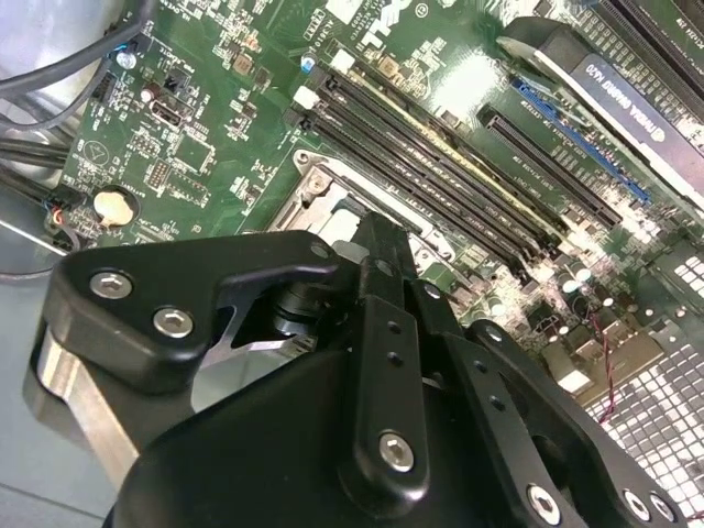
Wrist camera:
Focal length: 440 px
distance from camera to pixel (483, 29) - 0.184 m
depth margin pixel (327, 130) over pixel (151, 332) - 0.135 m
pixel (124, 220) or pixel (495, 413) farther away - Pixel (124, 220)
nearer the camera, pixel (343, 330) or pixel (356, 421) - Pixel (356, 421)
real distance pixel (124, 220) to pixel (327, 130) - 0.120 m
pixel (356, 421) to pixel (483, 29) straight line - 0.180 m
